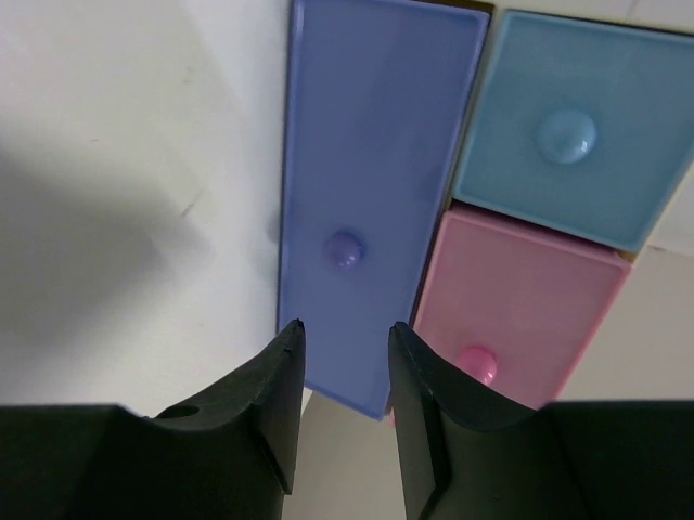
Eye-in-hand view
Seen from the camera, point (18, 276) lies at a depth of 0.106 m.
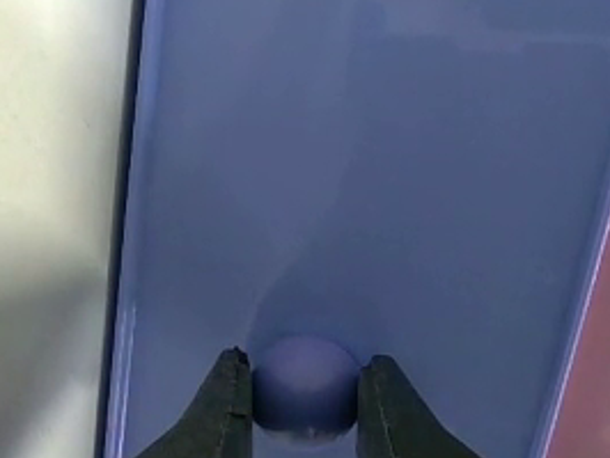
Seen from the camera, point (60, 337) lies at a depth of 0.140 m.
